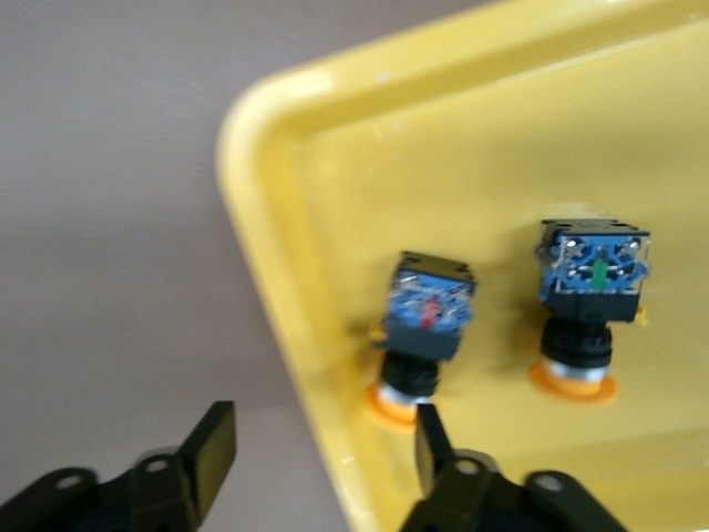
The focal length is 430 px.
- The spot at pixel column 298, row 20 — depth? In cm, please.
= 17.4
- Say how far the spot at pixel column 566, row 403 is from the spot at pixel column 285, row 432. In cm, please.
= 15.5
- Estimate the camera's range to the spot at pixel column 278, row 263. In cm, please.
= 18.3
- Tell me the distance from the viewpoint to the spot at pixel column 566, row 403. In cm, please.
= 22.2
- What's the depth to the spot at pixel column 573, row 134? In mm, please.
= 177
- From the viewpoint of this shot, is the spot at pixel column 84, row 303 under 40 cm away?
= yes
